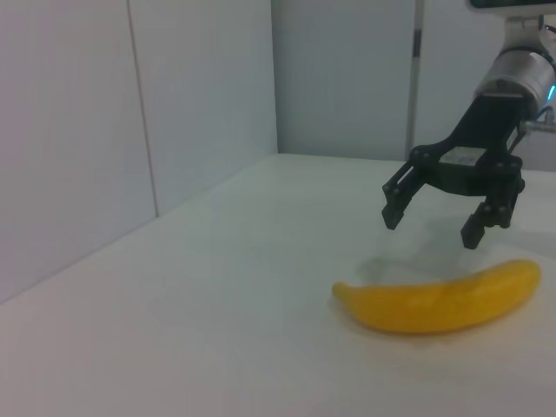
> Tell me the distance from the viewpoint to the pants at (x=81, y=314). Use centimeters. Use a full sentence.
I don't see any pants in this image.
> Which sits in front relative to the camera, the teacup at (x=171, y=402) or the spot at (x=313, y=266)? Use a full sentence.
I can't tell, because I don't see any teacup.
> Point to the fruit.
(x=439, y=300)
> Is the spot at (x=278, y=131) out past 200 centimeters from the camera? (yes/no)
No
